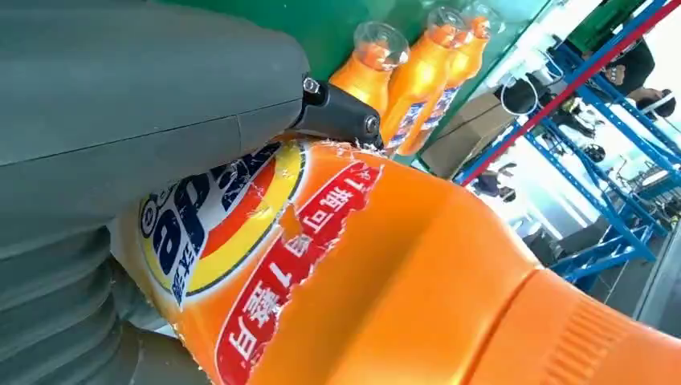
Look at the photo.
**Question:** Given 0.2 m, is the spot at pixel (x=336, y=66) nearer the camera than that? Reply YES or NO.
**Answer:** NO

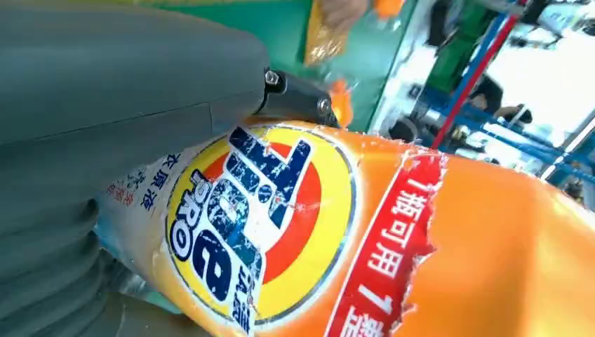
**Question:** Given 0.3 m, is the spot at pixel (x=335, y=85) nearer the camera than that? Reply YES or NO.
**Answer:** NO

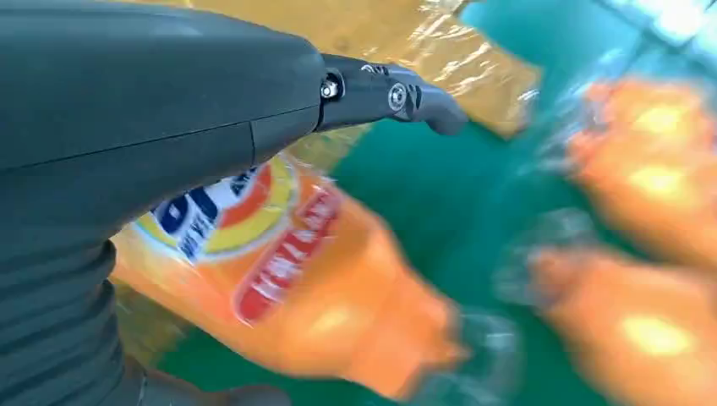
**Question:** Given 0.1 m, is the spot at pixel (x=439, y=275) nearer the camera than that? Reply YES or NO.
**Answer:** NO

